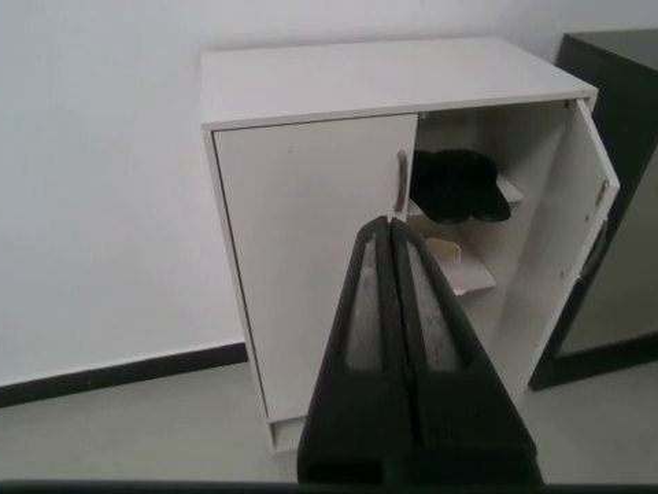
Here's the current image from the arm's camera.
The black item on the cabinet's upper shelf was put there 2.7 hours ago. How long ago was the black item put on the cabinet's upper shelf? 2.7 hours ago
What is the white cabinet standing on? A pale grey floor
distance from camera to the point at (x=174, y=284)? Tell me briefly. That's 1.048m.
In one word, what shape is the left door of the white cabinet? Rectangular
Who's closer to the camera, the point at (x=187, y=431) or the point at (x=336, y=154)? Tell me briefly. I'd say the point at (x=336, y=154).
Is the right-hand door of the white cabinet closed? No, the right-hand door is open.
